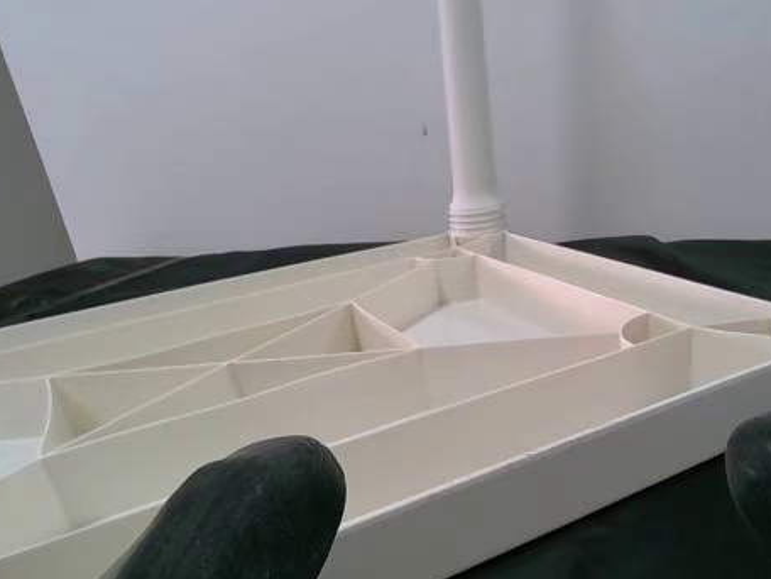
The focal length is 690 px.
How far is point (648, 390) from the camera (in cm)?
30.0
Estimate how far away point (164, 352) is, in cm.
34.1
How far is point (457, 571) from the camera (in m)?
0.230
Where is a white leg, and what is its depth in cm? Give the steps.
Position in the image: (474, 207)
Opposite edges: (447, 112), (490, 110)
Size in the image = sqrt((490 - 447)**2 + (112 - 110)**2) = 43 px
Actual size ~ 3.1 cm
Depth = focal length * actual size / size in the image = 690 * 3.1 / 43 = 49.7 cm
